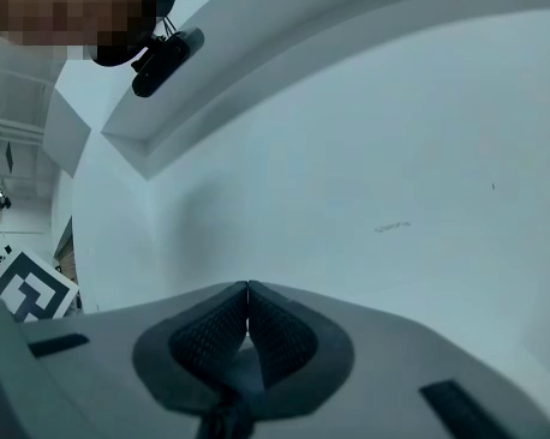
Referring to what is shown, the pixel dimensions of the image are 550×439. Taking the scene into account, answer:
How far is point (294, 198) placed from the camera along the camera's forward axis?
30.0cm

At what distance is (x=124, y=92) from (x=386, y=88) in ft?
1.808

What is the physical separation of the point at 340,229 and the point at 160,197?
46.6cm

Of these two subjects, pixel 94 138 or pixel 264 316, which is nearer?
pixel 264 316

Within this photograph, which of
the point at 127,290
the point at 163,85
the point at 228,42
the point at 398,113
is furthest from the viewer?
the point at 127,290

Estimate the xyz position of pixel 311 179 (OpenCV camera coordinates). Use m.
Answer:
(0.060, -0.064, 0.287)

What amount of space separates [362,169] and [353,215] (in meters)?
0.069

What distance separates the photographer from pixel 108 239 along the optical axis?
13.95 inches

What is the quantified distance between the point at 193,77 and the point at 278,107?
0.233 m

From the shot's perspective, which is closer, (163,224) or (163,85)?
(163,85)

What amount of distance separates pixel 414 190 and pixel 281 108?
0.256m

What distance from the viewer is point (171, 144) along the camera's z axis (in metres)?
0.425

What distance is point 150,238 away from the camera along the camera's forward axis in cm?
46.7

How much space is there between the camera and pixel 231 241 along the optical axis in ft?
1.172

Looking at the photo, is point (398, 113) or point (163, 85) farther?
point (163, 85)

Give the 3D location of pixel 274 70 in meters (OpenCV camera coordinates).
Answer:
(0.008, -0.297, 0.292)

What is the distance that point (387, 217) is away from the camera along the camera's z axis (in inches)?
9.79

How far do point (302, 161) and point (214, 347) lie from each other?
275 millimetres

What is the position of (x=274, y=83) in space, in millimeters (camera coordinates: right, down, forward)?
(6, -263, 296)

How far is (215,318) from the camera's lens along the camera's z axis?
0.080 metres

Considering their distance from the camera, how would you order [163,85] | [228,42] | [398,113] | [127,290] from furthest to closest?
[127,290] > [163,85] > [228,42] > [398,113]

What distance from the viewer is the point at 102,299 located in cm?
31.0

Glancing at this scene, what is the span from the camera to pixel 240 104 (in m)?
0.329
